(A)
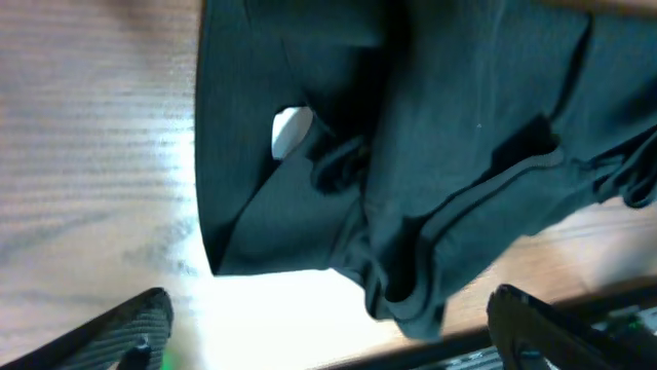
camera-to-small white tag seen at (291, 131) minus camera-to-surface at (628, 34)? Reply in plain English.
-2.8cm.
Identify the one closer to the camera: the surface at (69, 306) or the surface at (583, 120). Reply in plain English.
The surface at (69, 306) is in front.
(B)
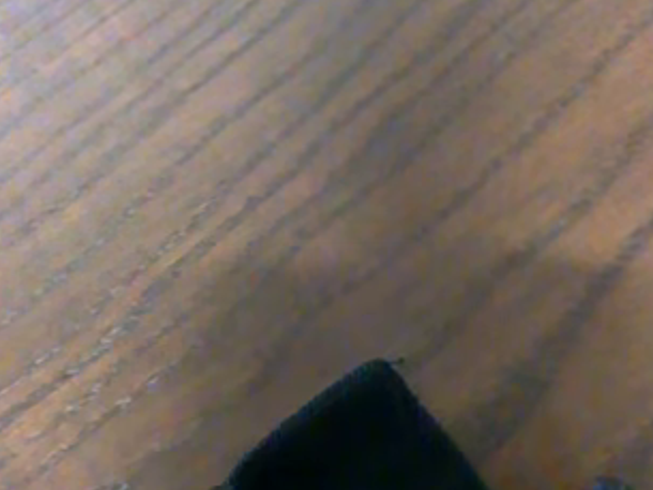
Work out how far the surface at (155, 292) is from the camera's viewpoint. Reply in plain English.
Approximately 12.4cm.
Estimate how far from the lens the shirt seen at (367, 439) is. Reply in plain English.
Depth: 10.1cm.
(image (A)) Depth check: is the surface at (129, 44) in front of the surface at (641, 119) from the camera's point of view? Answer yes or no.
yes
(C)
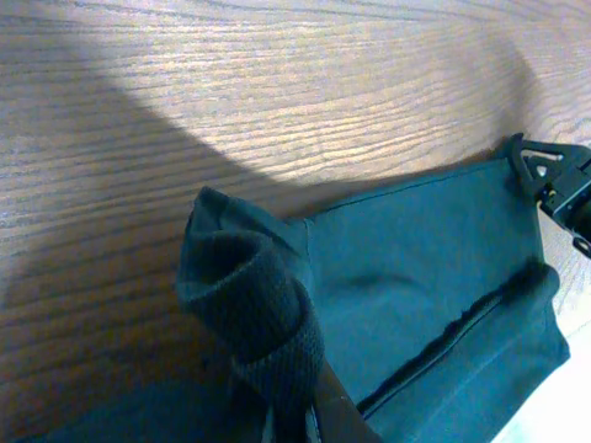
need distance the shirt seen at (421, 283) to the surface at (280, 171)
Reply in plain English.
I'd say 16.8cm.
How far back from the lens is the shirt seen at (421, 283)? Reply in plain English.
35.5cm.
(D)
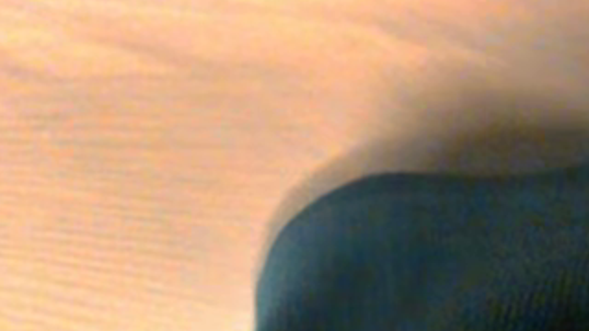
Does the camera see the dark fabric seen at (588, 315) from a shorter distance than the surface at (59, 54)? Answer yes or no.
yes
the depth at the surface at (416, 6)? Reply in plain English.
I'd estimate 15.8cm.
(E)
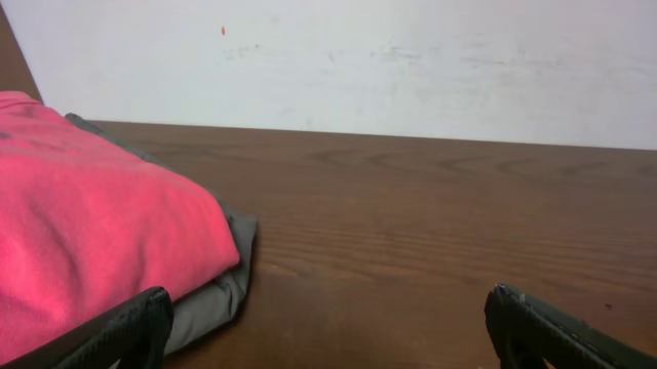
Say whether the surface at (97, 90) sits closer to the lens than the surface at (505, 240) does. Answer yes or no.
no
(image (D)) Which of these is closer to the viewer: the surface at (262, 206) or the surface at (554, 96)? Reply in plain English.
The surface at (554, 96) is nearer.
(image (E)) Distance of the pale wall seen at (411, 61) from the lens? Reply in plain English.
I'd say 53.9cm.
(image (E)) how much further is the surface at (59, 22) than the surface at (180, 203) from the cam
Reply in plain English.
31.3cm.
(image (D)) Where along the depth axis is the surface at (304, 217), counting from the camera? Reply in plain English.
Roughly 16.2cm from the viewpoint.
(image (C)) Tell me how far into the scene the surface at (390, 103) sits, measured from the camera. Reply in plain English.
The surface at (390, 103) sits about 35.4cm away.
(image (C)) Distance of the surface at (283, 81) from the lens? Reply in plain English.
Approximately 28.9cm.
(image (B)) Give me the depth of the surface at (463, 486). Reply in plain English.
I'd say 9.6cm.
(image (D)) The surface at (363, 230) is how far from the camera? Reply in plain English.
I'd say 15.1cm.
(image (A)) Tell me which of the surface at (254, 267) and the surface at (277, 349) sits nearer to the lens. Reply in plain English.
The surface at (254, 267), it seems.
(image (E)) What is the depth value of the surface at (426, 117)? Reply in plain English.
The depth is 58.9cm.
